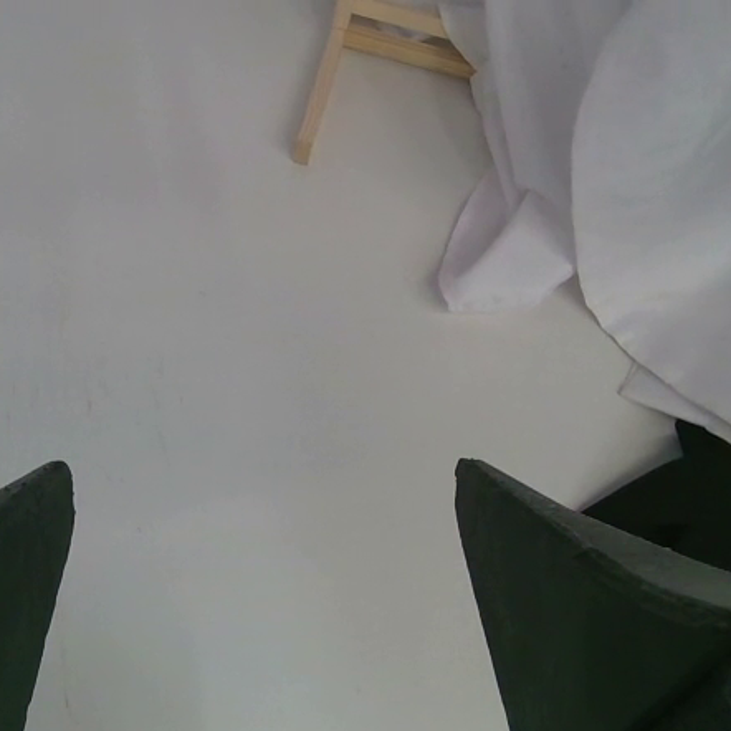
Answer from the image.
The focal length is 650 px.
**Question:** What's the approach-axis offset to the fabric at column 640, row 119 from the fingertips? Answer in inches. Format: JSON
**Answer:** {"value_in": 10.3}

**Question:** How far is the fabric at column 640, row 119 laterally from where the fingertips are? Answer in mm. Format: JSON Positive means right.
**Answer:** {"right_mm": 208}

